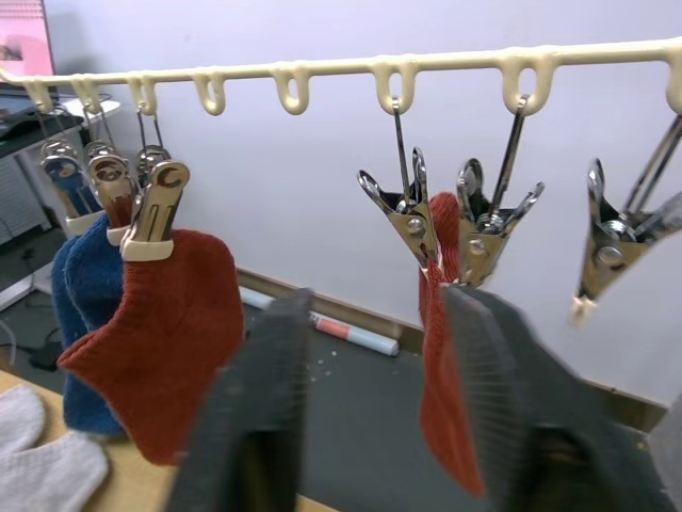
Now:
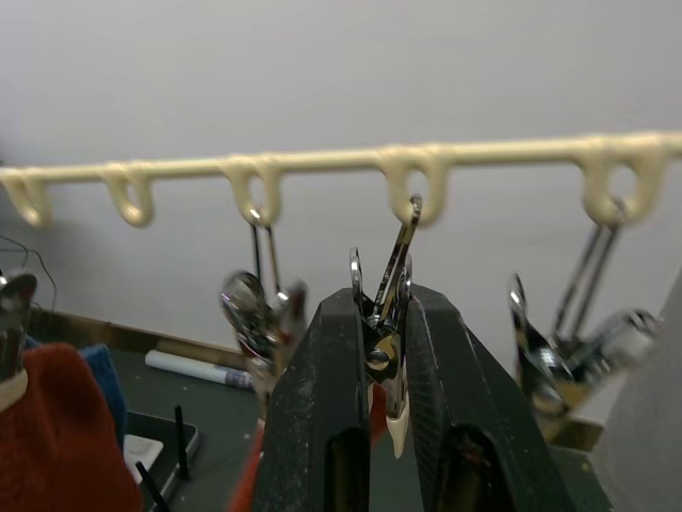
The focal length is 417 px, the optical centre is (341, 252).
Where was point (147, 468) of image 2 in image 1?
hidden
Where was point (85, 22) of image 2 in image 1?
out of view
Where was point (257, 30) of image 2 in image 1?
out of view
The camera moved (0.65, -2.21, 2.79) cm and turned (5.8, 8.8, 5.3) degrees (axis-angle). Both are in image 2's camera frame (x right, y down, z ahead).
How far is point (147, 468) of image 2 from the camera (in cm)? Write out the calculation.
Same point in image 1: hidden, so can't triangulate
Depth ~ 87.2 cm
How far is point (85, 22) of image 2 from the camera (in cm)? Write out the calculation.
Same point in image 1: out of view, so can't triangulate
Depth ~ 80.9 cm
